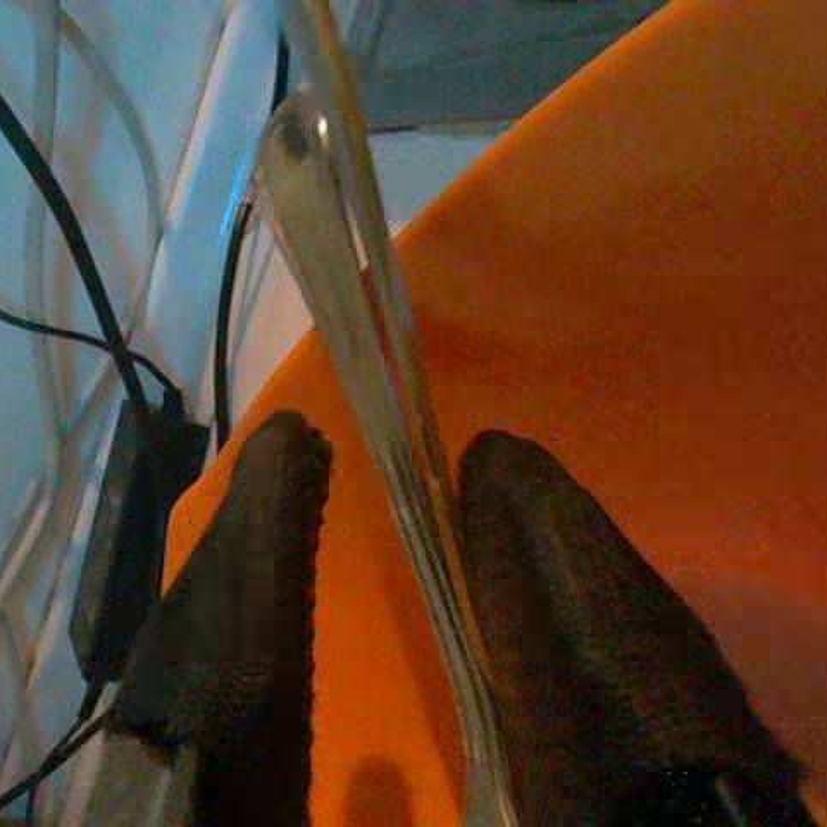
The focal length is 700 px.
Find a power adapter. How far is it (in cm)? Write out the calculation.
Location: (154, 464)
Opposite edges: (101, 690), (170, 397)
Apparent size = √((170 - 101)² + (690 - 397)²) = 301 px
True size ≈ 15.5 cm
Distance = focal length × true size / apparent size = 700 × 15.5 / 301 = 36.0 cm
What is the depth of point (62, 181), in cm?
32.7
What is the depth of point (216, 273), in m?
0.362
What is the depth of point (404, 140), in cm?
26.1
